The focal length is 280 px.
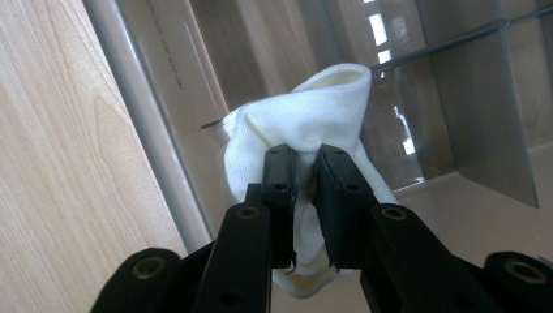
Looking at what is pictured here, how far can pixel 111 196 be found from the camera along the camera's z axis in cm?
16.7

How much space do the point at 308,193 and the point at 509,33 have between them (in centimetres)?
14.3

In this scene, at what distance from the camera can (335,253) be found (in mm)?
78

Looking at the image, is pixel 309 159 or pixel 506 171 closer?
pixel 309 159

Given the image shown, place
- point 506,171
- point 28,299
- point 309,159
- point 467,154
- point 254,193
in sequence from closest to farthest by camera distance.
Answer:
point 254,193 < point 309,159 < point 506,171 < point 467,154 < point 28,299

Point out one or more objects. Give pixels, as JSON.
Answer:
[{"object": "sock", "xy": [307, 118]}]

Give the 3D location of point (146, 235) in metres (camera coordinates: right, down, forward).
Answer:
(-0.078, 0.048, 0.171)

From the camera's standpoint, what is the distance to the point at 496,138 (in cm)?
12.4

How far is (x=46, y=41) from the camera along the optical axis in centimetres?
15.2

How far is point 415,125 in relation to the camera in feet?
0.517

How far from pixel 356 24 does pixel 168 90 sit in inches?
4.29

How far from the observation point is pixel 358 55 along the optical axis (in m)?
0.152

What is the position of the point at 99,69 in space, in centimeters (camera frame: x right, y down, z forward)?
(-9.7, -4.7, 15.5)

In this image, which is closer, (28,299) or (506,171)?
(506,171)

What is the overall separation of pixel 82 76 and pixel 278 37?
11.0 cm

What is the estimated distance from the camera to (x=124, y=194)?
167 millimetres

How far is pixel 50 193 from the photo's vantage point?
167 millimetres

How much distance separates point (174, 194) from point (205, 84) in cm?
8.7
